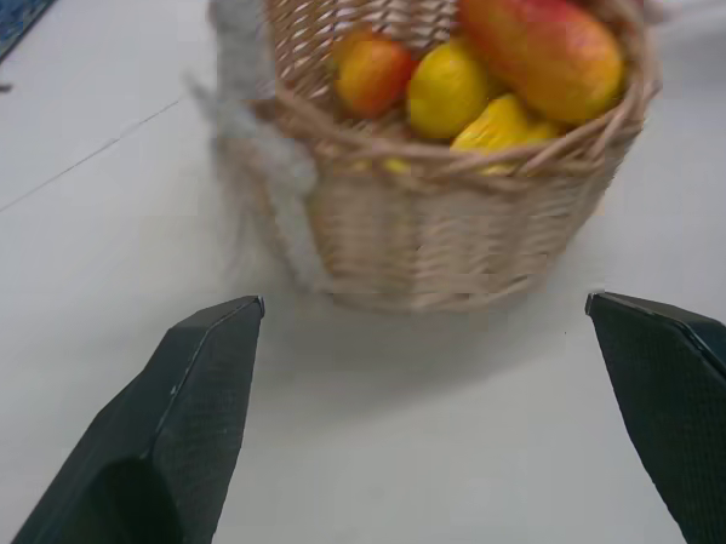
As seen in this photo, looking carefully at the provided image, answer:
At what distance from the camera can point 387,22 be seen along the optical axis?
313 millimetres

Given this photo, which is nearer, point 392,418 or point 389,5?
point 392,418

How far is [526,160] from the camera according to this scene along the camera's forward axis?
17.0 cm

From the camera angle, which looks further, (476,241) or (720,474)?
(476,241)

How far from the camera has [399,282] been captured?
231 millimetres

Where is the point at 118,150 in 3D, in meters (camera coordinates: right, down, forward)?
(-0.175, -0.087, 0.343)

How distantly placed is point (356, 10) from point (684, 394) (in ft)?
0.99

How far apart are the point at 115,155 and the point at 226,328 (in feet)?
1.03

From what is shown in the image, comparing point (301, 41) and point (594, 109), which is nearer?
point (594, 109)

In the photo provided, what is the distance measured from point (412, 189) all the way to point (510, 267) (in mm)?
68

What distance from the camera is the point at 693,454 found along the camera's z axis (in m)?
0.07

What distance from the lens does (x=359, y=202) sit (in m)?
0.19

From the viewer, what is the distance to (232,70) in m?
0.17

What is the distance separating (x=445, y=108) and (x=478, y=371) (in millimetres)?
157

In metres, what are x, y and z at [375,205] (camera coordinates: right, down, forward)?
(0.005, -0.027, 0.191)

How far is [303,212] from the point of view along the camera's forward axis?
0.21 meters

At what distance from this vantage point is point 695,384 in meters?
0.07

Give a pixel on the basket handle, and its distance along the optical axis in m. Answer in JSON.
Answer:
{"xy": [246, 116], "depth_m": 0.182}
